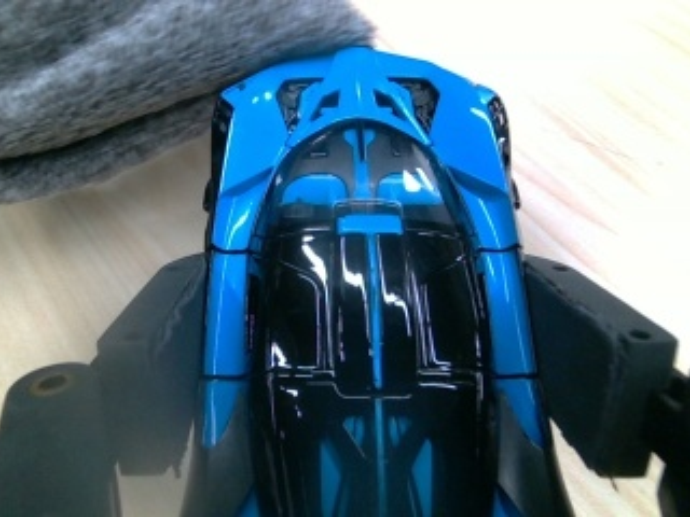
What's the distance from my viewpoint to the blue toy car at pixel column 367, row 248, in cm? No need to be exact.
8

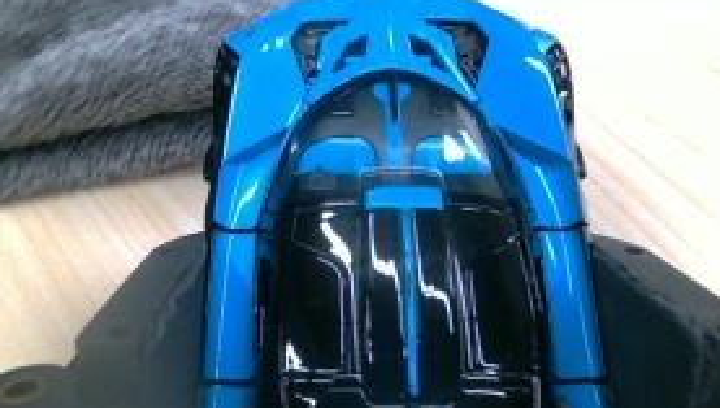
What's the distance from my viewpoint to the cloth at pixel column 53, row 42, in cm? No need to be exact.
16

